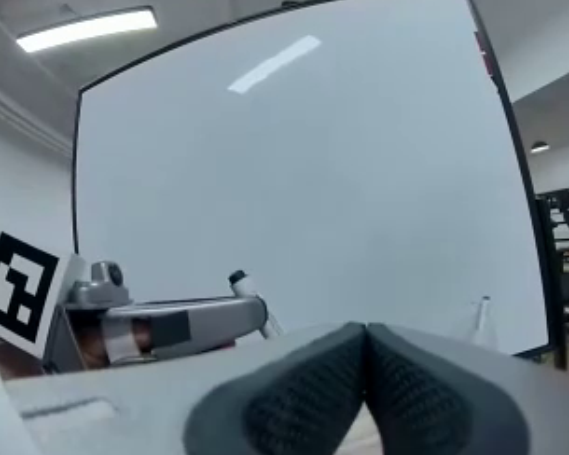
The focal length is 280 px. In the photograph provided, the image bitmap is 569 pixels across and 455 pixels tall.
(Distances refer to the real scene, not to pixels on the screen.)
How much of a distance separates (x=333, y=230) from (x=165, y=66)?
0.63m

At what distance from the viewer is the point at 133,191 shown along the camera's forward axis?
736 millimetres

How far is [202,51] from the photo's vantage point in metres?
0.66

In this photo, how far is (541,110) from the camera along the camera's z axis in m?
2.78

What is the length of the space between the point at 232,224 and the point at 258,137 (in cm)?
19.8

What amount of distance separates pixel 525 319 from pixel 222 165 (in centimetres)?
72.9

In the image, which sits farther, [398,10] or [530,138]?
[530,138]

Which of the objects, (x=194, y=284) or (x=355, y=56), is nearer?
(x=355, y=56)

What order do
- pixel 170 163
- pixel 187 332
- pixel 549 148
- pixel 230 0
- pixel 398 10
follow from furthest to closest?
pixel 549 148 → pixel 230 0 → pixel 170 163 → pixel 398 10 → pixel 187 332

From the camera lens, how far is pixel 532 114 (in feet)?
9.51

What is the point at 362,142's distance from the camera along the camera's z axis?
53.0 cm

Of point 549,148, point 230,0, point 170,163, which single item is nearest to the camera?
point 170,163

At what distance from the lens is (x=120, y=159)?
75.5cm

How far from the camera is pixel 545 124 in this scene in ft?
9.53

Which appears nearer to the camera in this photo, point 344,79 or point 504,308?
point 504,308

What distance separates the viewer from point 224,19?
2.74 metres

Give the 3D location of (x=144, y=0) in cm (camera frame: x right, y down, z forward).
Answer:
(-160.1, -220.9, 236.5)

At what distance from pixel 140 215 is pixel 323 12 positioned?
673mm

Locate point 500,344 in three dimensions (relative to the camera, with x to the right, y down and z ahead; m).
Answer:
(0.413, 0.255, 0.445)

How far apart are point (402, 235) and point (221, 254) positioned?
0.39 metres

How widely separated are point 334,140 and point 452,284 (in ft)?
1.23

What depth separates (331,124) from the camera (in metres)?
0.55

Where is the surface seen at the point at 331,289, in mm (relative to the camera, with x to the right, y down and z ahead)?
(90, 127, 563)
